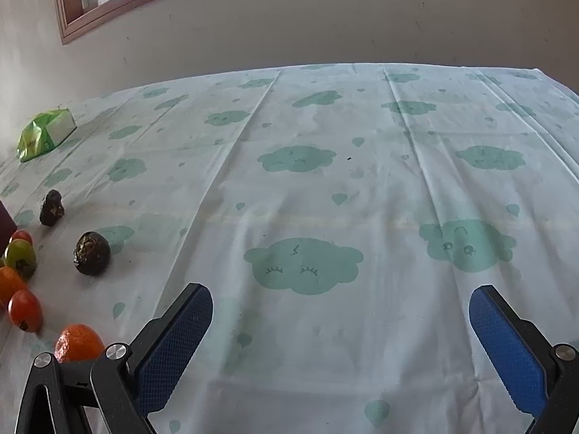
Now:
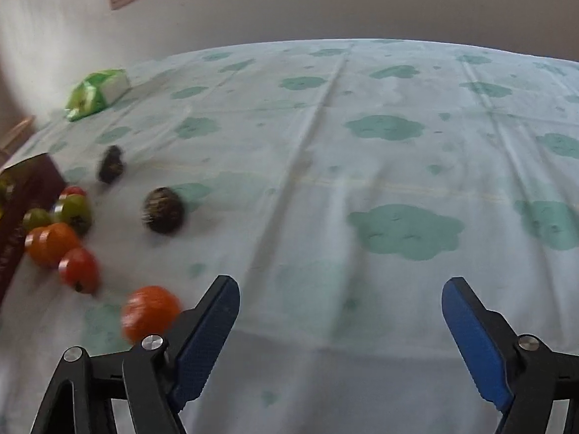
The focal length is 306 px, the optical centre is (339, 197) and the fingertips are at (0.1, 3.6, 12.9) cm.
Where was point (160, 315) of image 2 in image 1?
[83, 350]
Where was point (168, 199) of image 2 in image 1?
[93, 243]
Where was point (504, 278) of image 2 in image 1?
[404, 308]
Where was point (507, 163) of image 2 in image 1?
[420, 184]
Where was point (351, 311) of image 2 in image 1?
[244, 346]
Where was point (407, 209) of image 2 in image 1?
[307, 242]
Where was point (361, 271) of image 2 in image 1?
[256, 307]
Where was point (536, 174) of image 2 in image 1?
[451, 192]
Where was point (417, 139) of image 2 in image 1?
[326, 168]
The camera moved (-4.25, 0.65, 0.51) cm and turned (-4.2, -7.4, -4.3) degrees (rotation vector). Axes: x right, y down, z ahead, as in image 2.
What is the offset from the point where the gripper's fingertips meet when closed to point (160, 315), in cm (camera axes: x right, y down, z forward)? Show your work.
Same point in image 1: (83, 350)
Lens distortion: too large to triangulate
Depth ≈ 12.4 cm
Right of the camera ≈ -8.8 cm
Down from the camera ≈ 5.8 cm
From the fingertips = (right, down, depth) − fingertips = (-8.8, 5.8, 12.4) − (0.1, 3.6, 12.9) = (-8.9, 2.2, -0.5) cm
Between the fingers? no
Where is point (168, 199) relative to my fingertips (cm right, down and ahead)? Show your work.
Same point in image 1: (93, 243)
Lens distortion: too large to triangulate
Depth ≈ 19.9 cm
Right of the camera ≈ -12.5 cm
Down from the camera ≈ 0.2 cm
From the fingertips = (right, down, depth) − fingertips = (-12.5, 0.2, 19.9) − (0.1, 3.6, 12.9) = (-12.6, -3.4, 7.0) cm
Between the fingers? no
